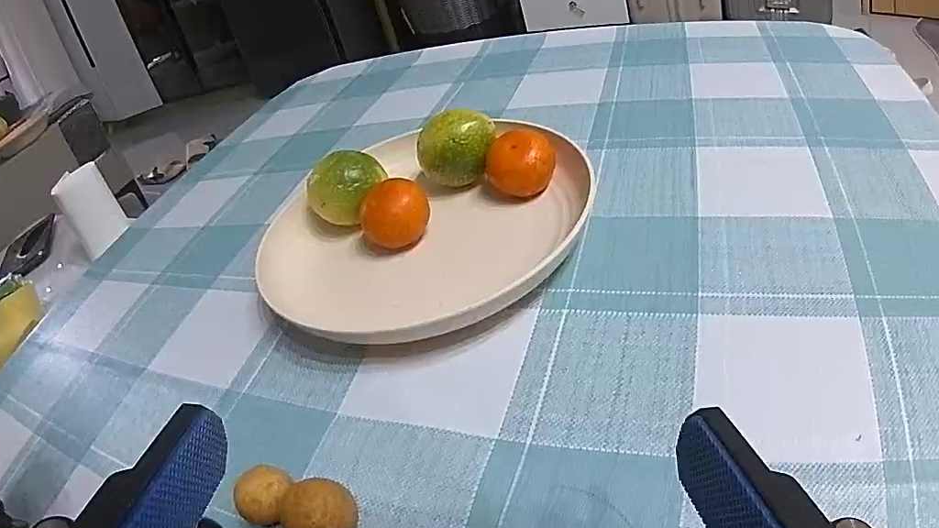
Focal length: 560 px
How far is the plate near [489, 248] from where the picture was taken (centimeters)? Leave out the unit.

30.4

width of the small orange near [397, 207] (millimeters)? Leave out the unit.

39

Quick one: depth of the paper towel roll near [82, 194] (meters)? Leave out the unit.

0.601

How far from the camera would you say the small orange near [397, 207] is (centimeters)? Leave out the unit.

30.7

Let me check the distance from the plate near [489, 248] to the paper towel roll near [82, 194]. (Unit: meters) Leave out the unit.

0.578

